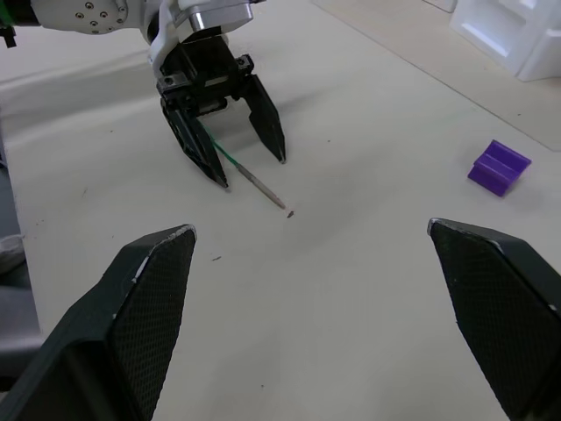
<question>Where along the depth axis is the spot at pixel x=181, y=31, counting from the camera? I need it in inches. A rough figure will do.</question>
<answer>Close to 9 inches.</answer>
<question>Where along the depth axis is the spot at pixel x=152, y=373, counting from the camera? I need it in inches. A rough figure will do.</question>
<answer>Close to 3 inches.</answer>
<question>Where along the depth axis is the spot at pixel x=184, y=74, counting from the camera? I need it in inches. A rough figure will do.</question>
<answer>Close to 10 inches.</answer>
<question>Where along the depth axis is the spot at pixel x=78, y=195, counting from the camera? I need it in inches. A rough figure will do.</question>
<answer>Close to 10 inches.</answer>
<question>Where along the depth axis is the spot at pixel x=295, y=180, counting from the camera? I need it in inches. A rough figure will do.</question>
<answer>Close to 11 inches.</answer>
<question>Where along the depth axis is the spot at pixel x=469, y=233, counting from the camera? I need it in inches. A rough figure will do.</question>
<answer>Close to 3 inches.</answer>
